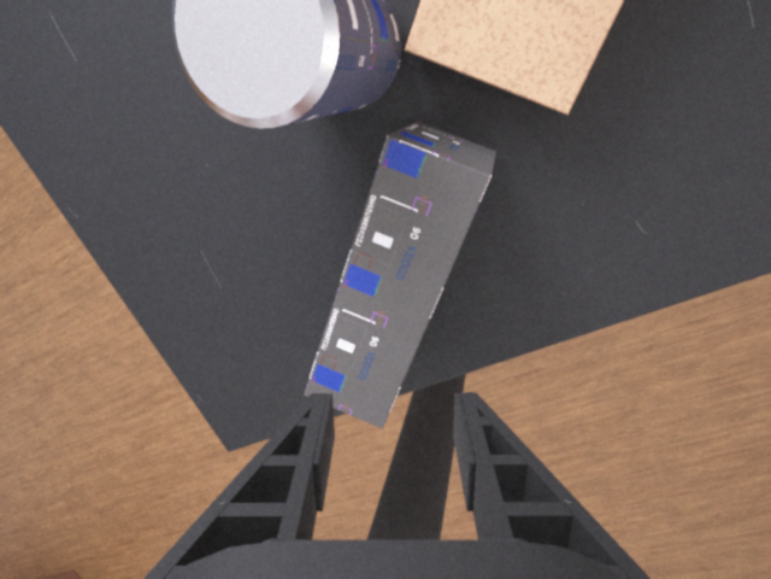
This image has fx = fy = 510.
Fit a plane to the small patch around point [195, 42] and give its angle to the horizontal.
Approximately 0 deg
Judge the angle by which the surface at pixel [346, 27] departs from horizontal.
Approximately 90 deg
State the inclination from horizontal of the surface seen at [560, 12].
Approximately 0 deg
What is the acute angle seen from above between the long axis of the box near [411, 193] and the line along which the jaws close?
Approximately 70 deg
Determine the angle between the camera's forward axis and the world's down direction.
Approximately 26 deg
